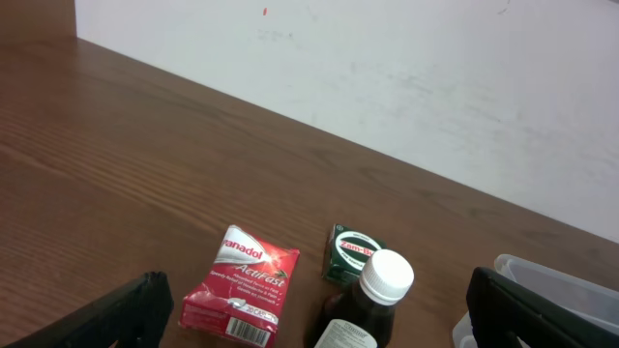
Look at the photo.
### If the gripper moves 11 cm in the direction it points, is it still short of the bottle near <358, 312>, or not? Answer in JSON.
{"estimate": false}

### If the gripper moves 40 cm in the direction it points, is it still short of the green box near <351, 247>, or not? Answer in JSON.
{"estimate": false}

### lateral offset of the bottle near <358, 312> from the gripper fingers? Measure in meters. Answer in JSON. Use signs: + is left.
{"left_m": -0.031}

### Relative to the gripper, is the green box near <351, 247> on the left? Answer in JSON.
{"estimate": false}

